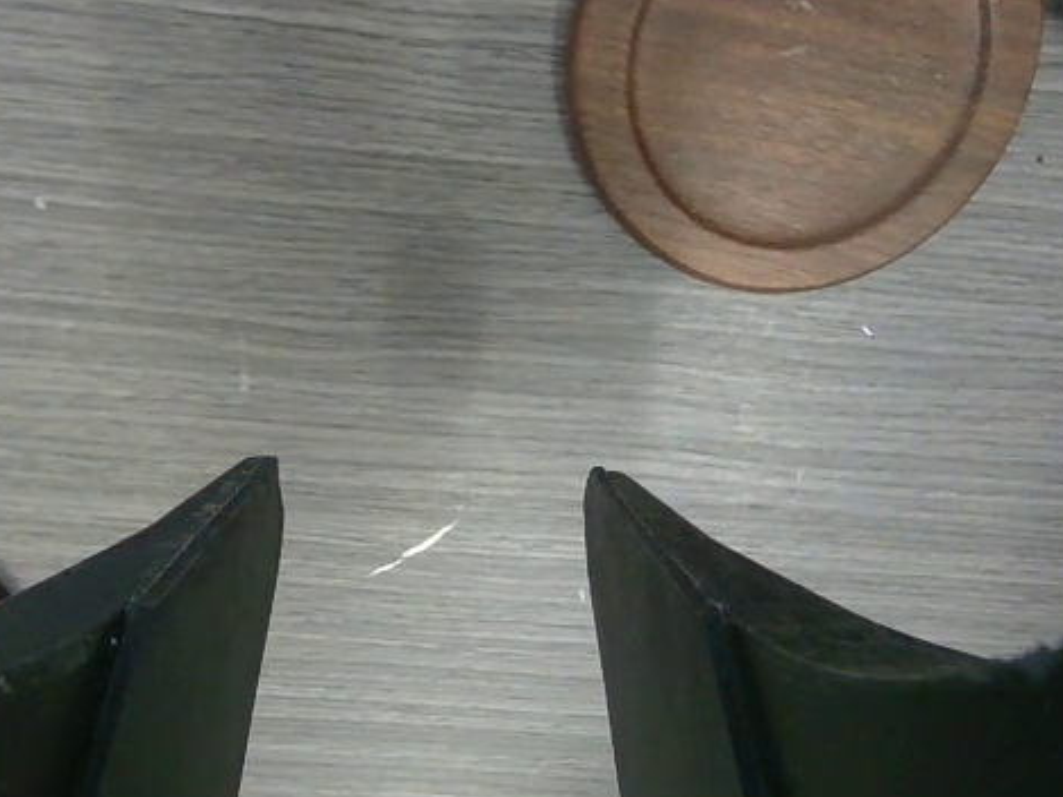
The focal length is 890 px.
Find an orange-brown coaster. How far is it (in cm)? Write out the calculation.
Position in the image: (801, 66)
Edges: (572, 63), (1034, 63)
Size in the image = 1034 - 572 = 462 px
True size ~ 8.8 cm
Depth = focal length * true size / size in the image = 890 * 8.8 / 462 = 17.0 cm
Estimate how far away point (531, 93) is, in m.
0.177
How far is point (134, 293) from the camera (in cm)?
18.9
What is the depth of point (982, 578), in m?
0.213
